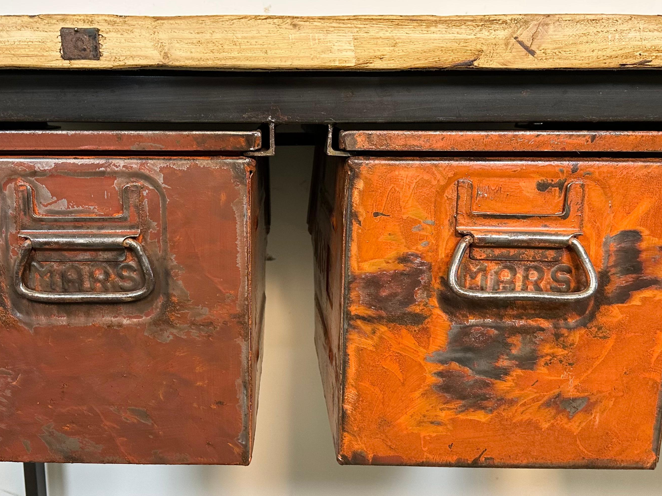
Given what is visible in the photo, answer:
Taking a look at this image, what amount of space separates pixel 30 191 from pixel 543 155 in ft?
1.84

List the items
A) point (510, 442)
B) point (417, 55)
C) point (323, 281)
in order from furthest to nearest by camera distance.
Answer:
point (323, 281), point (510, 442), point (417, 55)

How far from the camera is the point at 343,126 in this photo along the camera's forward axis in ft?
2.35

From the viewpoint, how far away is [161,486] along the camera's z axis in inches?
45.4

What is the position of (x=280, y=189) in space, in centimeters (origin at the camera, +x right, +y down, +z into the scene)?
(-10, -11, 106)

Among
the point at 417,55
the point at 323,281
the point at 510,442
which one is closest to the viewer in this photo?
the point at 417,55

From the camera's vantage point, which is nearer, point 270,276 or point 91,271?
point 91,271

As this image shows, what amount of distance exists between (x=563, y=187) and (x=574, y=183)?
0.01 meters

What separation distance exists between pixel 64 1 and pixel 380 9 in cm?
56

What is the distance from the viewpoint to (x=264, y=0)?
3.27 ft

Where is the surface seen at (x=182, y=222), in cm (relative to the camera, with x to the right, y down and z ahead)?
(-16, -3, 60)

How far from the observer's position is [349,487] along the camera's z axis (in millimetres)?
1166

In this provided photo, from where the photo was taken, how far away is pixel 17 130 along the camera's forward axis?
588 mm

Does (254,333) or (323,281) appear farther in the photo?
(323,281)

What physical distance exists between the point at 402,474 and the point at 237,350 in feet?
2.24

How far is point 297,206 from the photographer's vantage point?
1070mm

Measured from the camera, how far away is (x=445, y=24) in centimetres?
56

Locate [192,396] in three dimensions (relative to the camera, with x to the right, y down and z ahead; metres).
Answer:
(-0.16, 0.17, 0.64)

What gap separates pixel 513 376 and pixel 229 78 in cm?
45

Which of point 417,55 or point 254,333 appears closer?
point 417,55

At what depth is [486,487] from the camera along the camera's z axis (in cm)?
119

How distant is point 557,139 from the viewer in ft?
2.01

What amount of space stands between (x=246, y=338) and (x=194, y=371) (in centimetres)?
7
